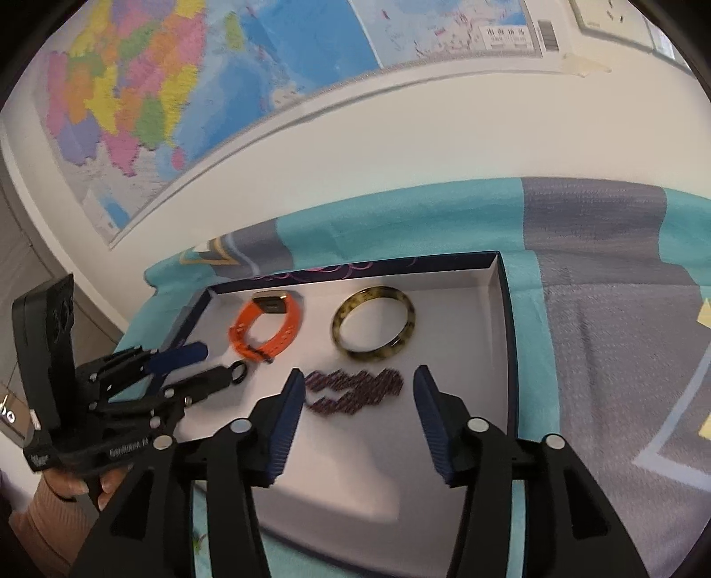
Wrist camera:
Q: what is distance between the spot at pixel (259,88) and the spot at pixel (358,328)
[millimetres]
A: Approximately 241 millimetres.
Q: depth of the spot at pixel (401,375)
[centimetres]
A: Approximately 16.2 centimetres.
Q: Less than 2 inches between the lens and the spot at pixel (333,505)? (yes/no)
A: No.
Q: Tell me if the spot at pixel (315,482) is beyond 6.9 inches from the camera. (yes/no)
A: No.
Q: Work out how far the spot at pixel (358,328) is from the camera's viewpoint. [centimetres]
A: Approximately 19.9 centimetres.
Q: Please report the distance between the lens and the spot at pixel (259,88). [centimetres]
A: Approximately 18.3 centimetres.
